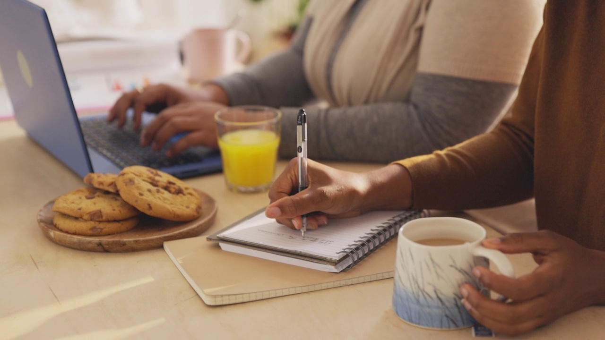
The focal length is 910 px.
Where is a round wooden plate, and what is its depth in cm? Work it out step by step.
Position in the image: (133, 236)
Opposite edges: (47, 236), (213, 222)
Size in pixels = √((213 − 47)² + (236 − 222)²) = 167 px
Physical size ≈ 17.9 cm
Depth = focal length × physical size / size in pixels = 910 × 17.9 / 167 = 97.5 cm
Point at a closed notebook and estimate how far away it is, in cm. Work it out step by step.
Position in the image: (263, 273)
Opposite edges: (175, 264), (393, 273)
Size in pixels = √((393 − 175)² + (273 − 264)²) = 218 px
Physical size ≈ 21.6 cm
Depth = focal length × physical size / size in pixels = 910 × 21.6 / 218 = 90.2 cm
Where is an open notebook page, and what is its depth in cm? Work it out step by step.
Position in the image: (313, 238)
Opposite edges: (219, 236), (399, 211)
Size in pixels = √((399 − 219)² + (236 − 211)²) = 182 px
Physical size ≈ 19.0 cm
Depth = focal length × physical size / size in pixels = 910 × 19.0 / 182 = 95.0 cm
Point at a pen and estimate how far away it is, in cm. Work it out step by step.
Position in the image: (302, 157)
Opposite edges: (301, 109), (304, 236)
Size in pixels = √((304 − 301)² + (236 − 109)²) = 127 px
Physical size ≈ 13.0 cm
Depth = focal length × physical size / size in pixels = 910 × 13.0 / 127 = 93.1 cm
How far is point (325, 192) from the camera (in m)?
0.938
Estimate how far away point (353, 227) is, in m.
0.965
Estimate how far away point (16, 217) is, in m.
1.050
